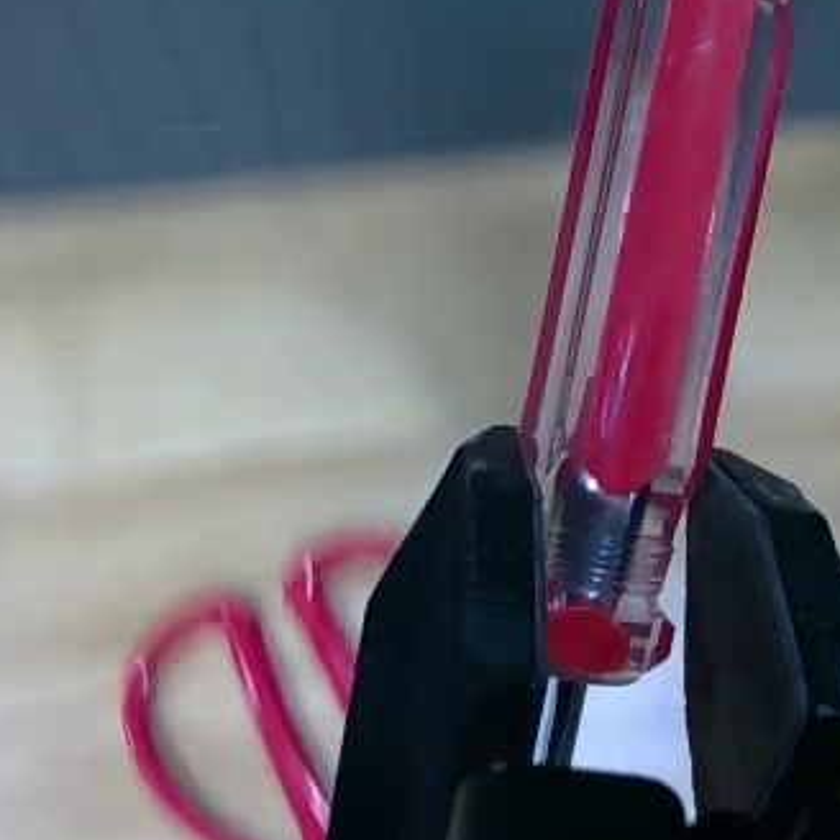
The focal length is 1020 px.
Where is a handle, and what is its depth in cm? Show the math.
Pixel: (651, 265)
Edge pixels: (548, 294), (734, 331)
Size in the image = sqrt((734 - 548)**2 + (331 - 294)**2) = 190 px
Physical size ~ 2.4 cm
Depth = focal length * physical size / size in the image = 1020 * 2.4 / 190 = 12.9 cm
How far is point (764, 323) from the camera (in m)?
0.35
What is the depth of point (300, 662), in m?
0.30
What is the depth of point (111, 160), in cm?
31.4
